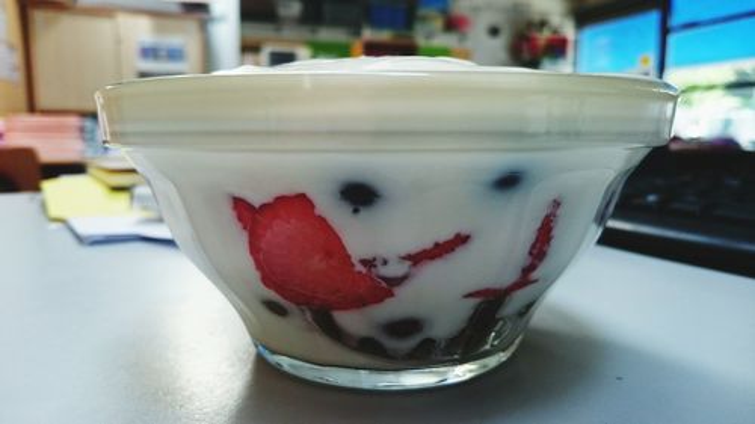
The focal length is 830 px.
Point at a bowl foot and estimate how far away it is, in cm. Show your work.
Position in the image: (388, 374)
Edge pixels: (274, 365), (512, 353)
Apparent size = sqrt((512 - 274)^2 + (365 - 353)^2) = 238 px
Actual size: about 5.0 cm
Distance = focal length * actual size / apparent size = 830 * 5.0 / 238 = 17.4 cm
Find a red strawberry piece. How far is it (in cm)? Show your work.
Position in the image: (305, 255)
Edge pixels: (234, 198), (366, 305)
Apparent size = sqrt((366 - 234)^2 + (305 - 198)^2) = 170 px
Actual size: about 3.4 cm
Distance = focal length * actual size / apparent size = 830 * 3.4 / 170 = 16.6 cm
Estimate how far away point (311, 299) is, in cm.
17.0
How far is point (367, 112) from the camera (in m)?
0.15
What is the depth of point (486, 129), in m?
0.15
